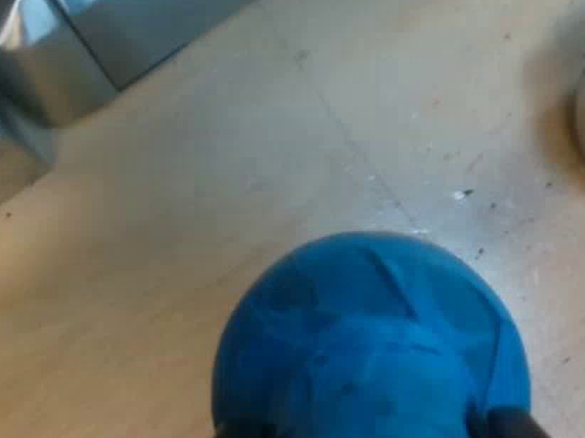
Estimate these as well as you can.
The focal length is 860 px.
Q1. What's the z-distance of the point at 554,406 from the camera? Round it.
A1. From the lens, the point at 554,406 is about 0.25 meters away.

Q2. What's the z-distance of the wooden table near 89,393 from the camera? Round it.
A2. From the lens, the wooden table near 89,393 is about 0.24 meters away.

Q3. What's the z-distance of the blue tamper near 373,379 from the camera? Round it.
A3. From the lens, the blue tamper near 373,379 is about 0.10 meters away.

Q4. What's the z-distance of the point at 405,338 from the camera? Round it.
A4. From the lens, the point at 405,338 is about 0.11 meters away.

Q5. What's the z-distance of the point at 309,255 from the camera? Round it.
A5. From the lens, the point at 309,255 is about 0.13 meters away.

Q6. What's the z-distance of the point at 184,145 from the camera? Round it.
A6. From the lens, the point at 184,145 is about 0.25 meters away.

